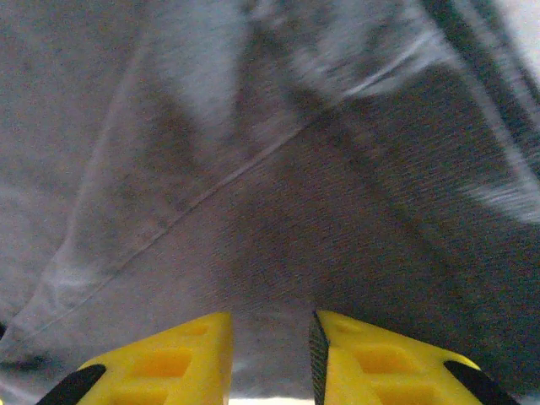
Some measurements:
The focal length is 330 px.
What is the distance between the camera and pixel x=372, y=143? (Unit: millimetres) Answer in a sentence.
The z-distance from the camera to pixel x=372, y=143 is 71 millimetres.
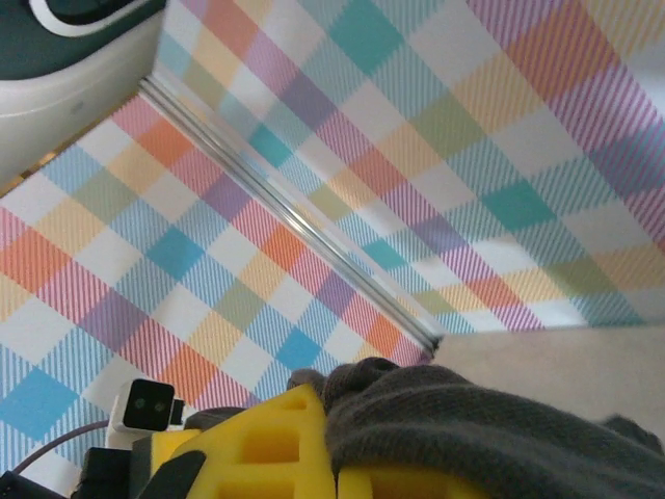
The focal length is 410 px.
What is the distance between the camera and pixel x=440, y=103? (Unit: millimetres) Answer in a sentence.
The z-distance from the camera to pixel x=440, y=103 is 577 millimetres.
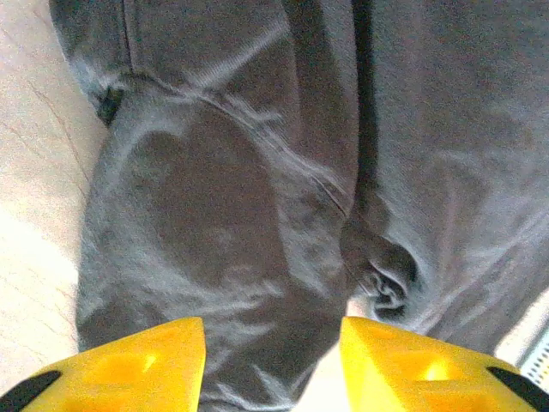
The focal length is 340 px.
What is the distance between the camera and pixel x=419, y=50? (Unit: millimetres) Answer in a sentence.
The z-distance from the camera to pixel x=419, y=50 is 155 millimetres.
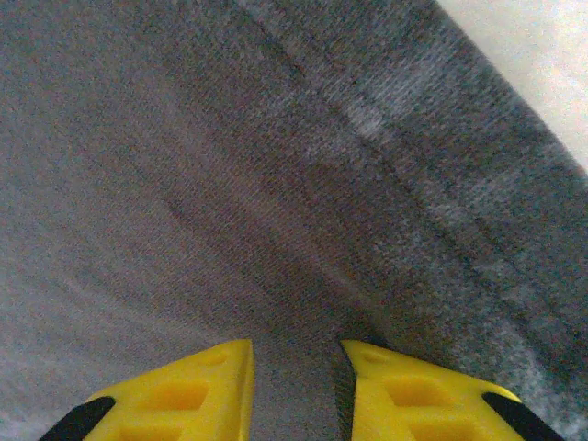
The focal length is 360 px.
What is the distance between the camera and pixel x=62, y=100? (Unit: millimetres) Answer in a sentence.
The z-distance from the camera to pixel x=62, y=100 is 93 millimetres.
